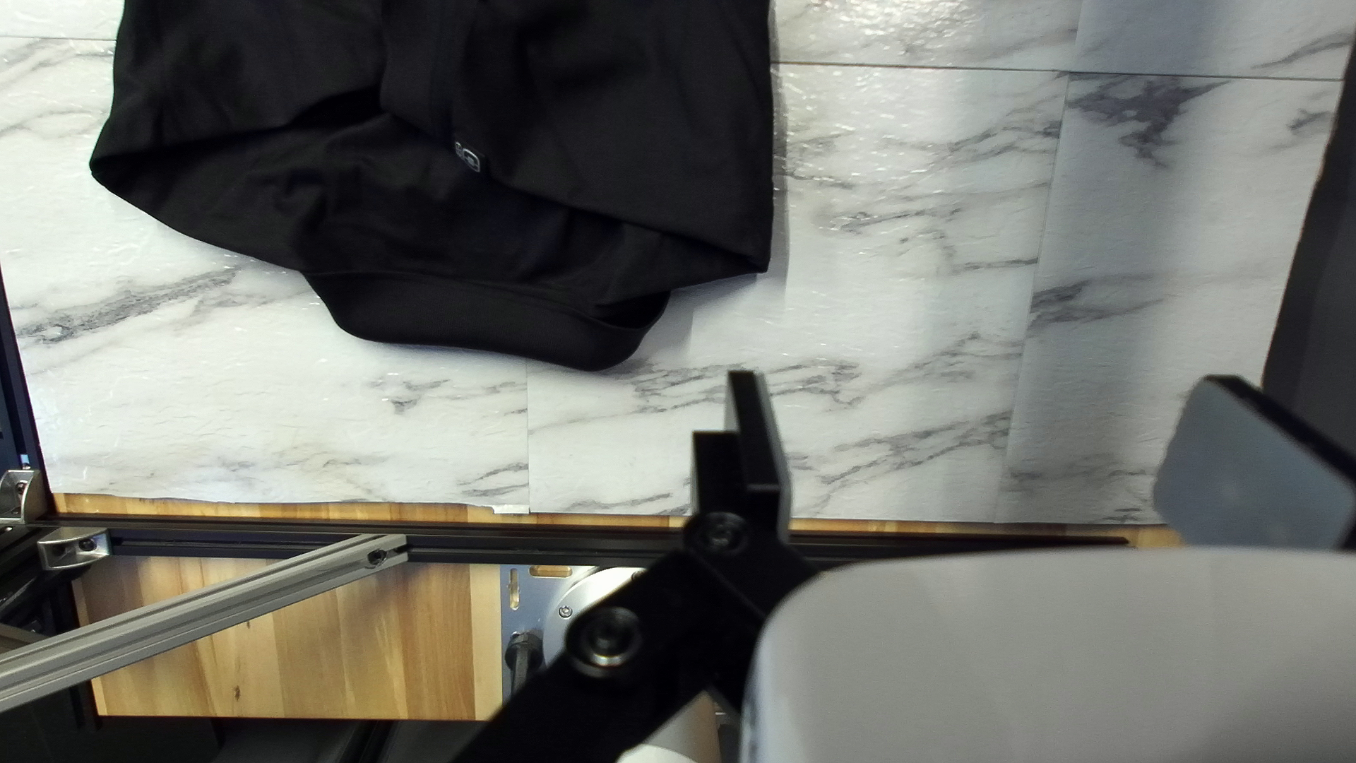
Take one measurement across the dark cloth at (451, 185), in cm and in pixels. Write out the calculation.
Real size ≈ 36.0 cm
Edges: (104, 185), (771, 185)
Size in pixels = 771 − 104 = 667 px
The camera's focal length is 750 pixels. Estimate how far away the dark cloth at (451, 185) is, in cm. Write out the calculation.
Depth = focal length × real size ÷ size in pixels = 750 × 36.0 ÷ 667 = 40.5 cm
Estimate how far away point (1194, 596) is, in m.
0.072
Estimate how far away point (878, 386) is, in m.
0.465
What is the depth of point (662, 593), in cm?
10.0
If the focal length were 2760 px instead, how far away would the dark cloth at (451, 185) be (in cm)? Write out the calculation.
Depth = focal length × real size ÷ size in pixels = 2760 × 36.0 ÷ 667 = 149.0 cm
